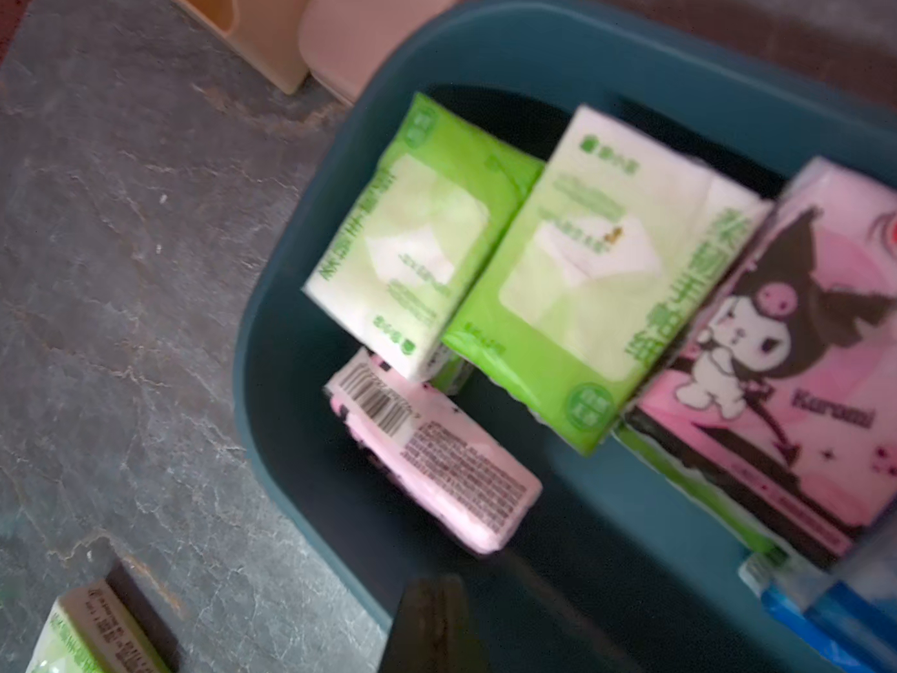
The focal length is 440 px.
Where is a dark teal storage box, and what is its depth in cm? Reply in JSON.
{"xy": [638, 649], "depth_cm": 15.4}
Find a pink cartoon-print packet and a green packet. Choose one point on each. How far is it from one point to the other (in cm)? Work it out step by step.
Pink cartoon-print packet: pixel (435, 453), depth ~ 13.4 cm
Green packet: pixel (629, 229), depth ~ 11.2 cm
Difference in the image plane ~ 7.7 cm
Depth difference = 13.4 - 11.2 = 2.2 cm
Distance = sqrt(difference in the image plane**2 + depth difference**2) = sqrt(7.7**2 + 2.2**2) = 8.0 cm
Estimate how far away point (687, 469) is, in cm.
10.8
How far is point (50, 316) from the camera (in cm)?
30.1
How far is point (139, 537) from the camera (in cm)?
25.5
